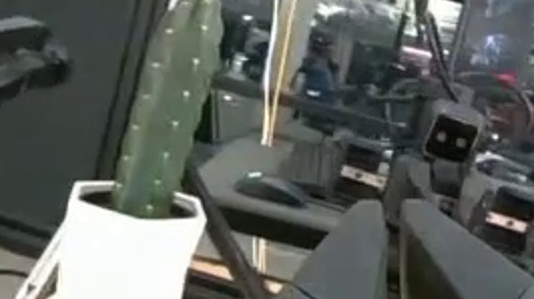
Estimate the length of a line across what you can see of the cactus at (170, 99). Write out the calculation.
Physical size ≈ 6.3 cm
Endpoints: (136, 90), (200, 107)
Size in pixels = √((200 − 136)² + (107 − 90)²) = 66 px
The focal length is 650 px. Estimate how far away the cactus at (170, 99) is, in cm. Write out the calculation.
Distance = focal length × physical size ÷ size in pixels = 650 × 6.3 ÷ 66 = 62.0 cm
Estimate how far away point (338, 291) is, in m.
0.073
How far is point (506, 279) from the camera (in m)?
0.076
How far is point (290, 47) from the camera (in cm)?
366.9
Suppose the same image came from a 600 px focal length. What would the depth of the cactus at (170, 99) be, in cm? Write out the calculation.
Distance = focal length × physical size ÷ size in pixels = 600 × 6.3 ÷ 66 = 57.3 cm
